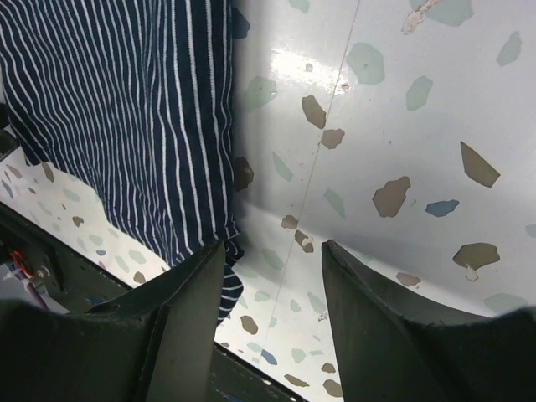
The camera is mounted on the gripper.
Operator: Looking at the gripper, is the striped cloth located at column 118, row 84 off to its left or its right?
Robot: Left.
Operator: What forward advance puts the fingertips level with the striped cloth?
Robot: 76 millimetres.
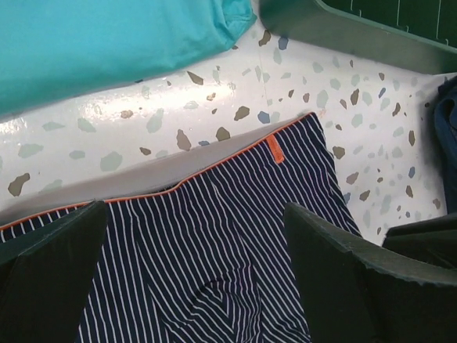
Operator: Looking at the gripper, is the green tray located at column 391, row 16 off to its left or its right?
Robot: Right.
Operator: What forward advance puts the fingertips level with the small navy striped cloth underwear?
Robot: 35 millimetres.
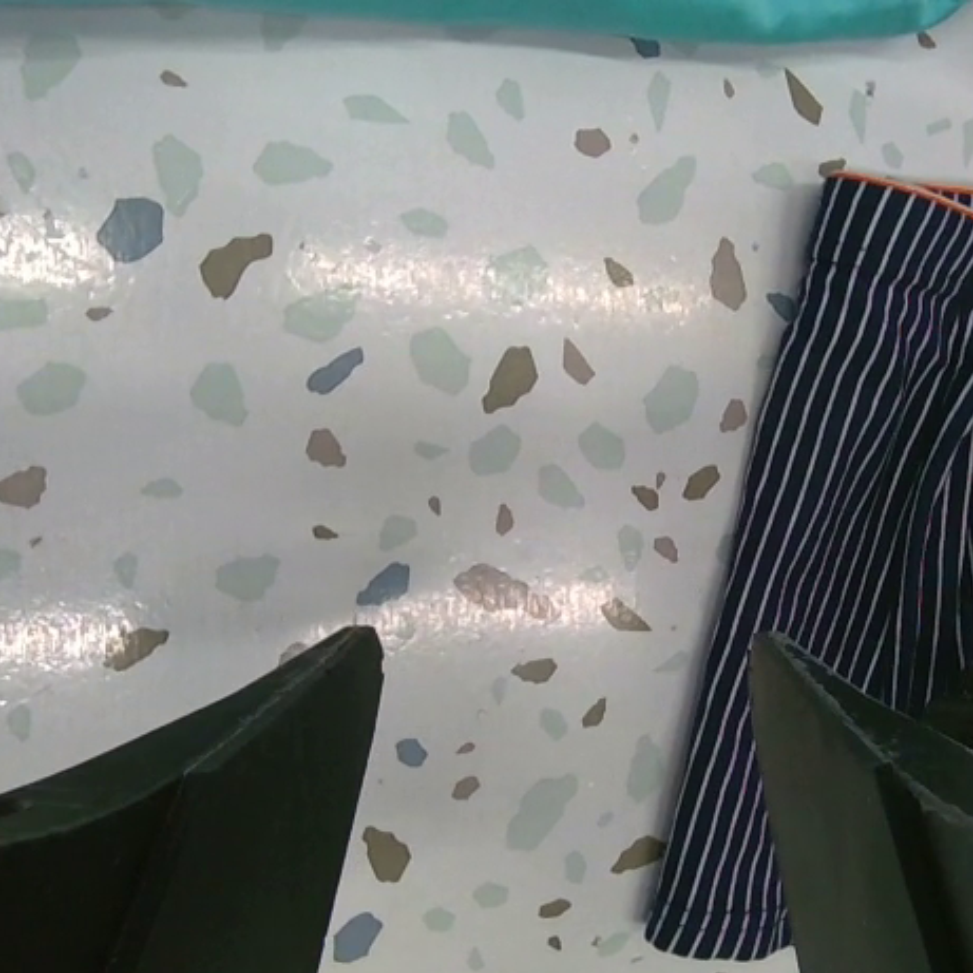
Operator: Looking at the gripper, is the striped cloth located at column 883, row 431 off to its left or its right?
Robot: Right.
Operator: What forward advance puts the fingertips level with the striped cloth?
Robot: 116 millimetres.
